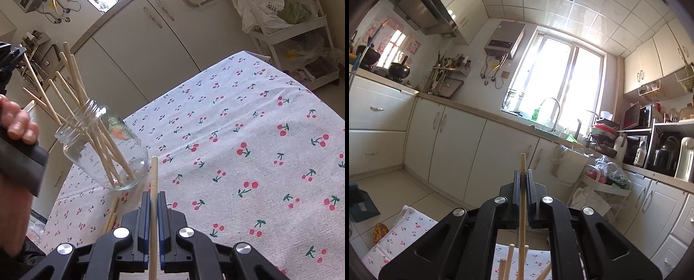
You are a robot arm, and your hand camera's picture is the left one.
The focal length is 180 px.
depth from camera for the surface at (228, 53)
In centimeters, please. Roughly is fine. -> 84
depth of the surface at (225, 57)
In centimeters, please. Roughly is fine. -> 86
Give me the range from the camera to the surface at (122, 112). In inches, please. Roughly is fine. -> 47
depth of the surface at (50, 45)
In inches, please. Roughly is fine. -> 51
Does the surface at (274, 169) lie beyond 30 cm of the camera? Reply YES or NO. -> NO.
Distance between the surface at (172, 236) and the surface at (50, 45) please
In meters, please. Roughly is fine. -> 1.97
